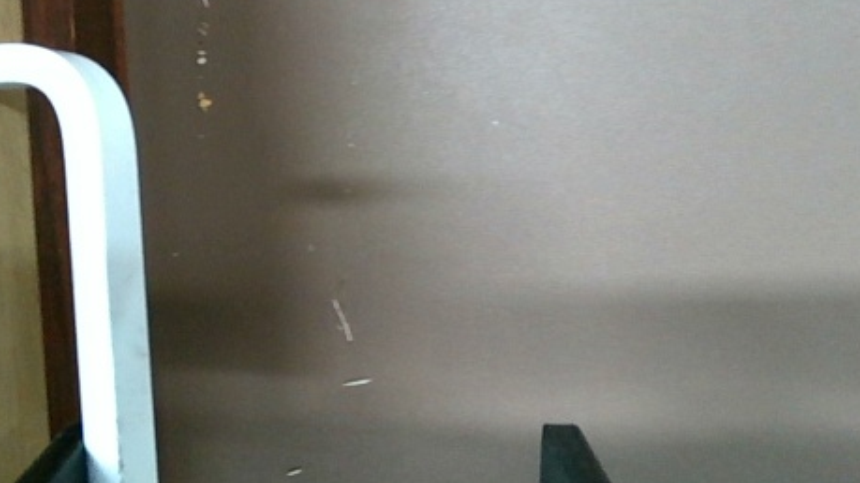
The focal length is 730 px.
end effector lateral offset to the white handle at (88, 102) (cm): 4.3 to the left
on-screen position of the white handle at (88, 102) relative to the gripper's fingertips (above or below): above
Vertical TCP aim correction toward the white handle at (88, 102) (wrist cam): up
